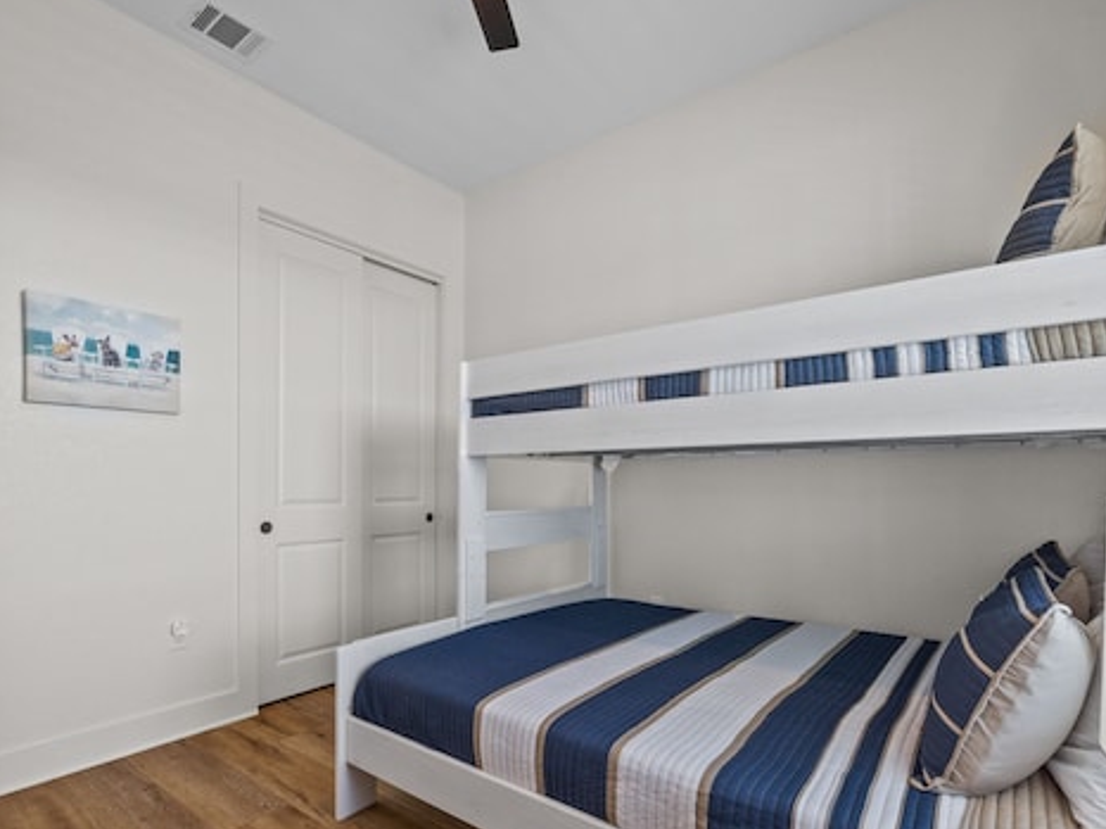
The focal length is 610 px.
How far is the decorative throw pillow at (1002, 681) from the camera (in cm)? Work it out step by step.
Edge pixels: (1042, 569), (941, 793)
True span ≈ 39.0 cm
Span in the image = √((1042 − 941)² + (793 − 569)²) = 246 px
Distance from the camera = focal length × true span ÷ span in the image = 610 × 39.0 ÷ 246 = 96.7 cm
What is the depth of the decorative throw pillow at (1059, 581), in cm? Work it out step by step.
Edge pixels: (1006, 571), (1091, 617)
True span ≈ 19.6 cm
Span in the image = √((1091 − 1006)² + (617 − 571)²) = 97 px
Distance from the camera = focal length × true span ÷ span in the image = 610 × 19.6 ÷ 97 = 123.3 cm
